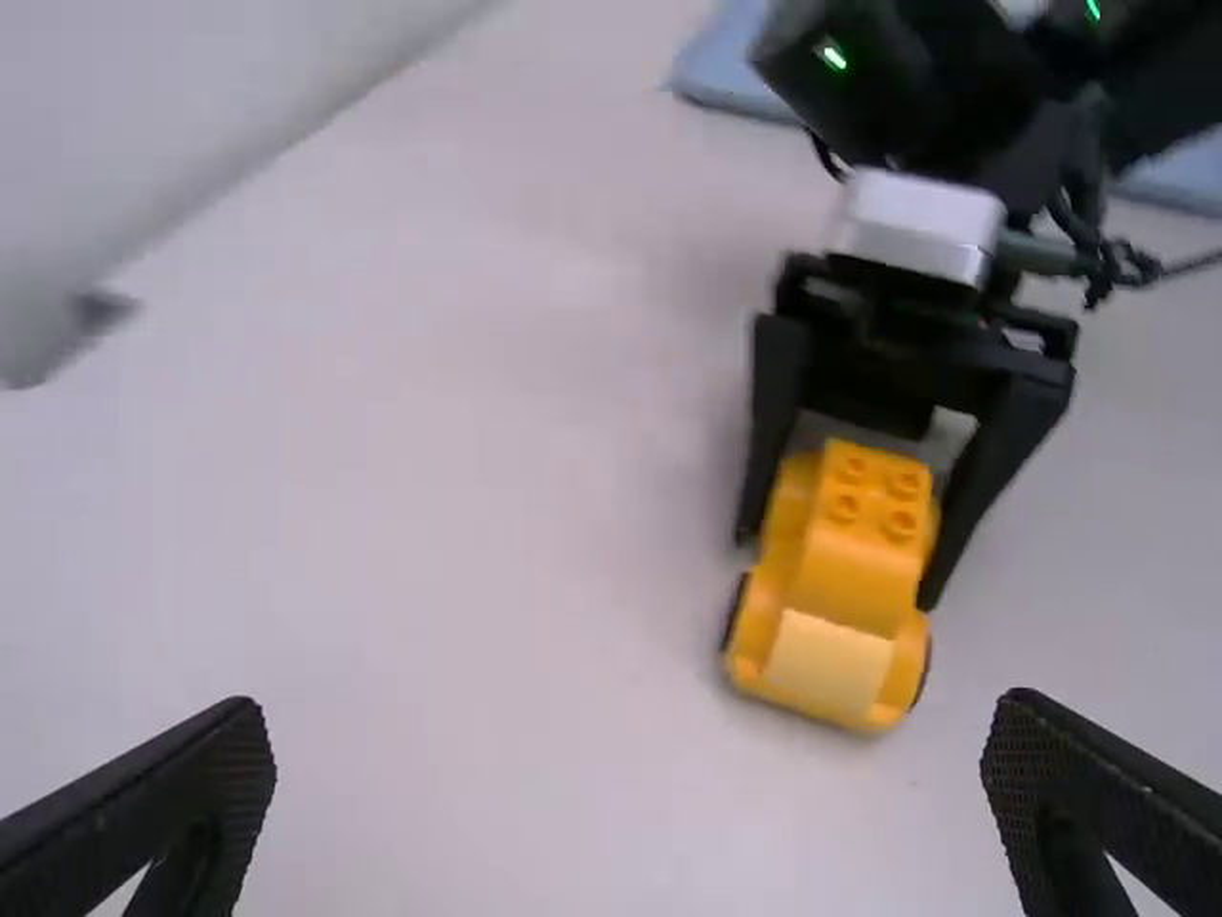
The car seen at (854, 537) width in cm? Digits only.
Answer:
4.9
Find the depth of the car seen at (854, 537). In cm, please. Digits only.
Answer:
21.8
What would a ruler say the car seen at (854, 537) is, lengthwise in cm? Digits only.
Answer:
8.9
